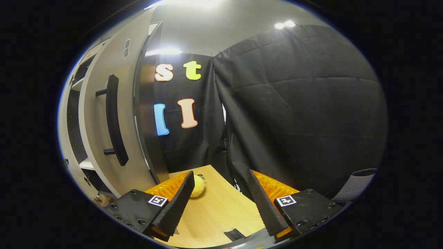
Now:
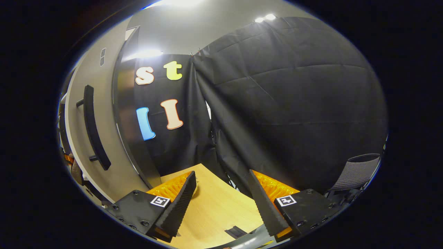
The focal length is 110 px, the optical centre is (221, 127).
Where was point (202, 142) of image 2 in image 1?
[214, 144]
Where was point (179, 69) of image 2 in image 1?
[198, 69]
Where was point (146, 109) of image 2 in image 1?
[163, 105]
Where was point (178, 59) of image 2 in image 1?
[197, 59]
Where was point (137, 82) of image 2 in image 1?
[156, 78]
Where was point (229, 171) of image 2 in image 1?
[236, 175]
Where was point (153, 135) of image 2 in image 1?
[166, 131]
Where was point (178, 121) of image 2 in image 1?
[192, 121]
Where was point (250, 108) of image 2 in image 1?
[266, 114]
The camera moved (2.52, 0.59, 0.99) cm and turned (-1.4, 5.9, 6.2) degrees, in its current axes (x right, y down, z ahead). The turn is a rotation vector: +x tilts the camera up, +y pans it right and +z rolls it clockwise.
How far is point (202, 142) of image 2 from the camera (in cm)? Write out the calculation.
Match in image 1: (214, 144)
Lens distortion: small
With the camera's turn undone = (214, 144) rotated by (1.4, -5.9, -6.2) degrees = (204, 143)
Disparity in x = 204 - 202 = 2 px, too small to triangulate
Estimated depth ≈ 109.3 cm
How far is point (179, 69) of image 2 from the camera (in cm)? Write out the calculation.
Match in image 1: (198, 69)
Lens distortion: too large to triangulate
Estimated depth ≈ 100.3 cm
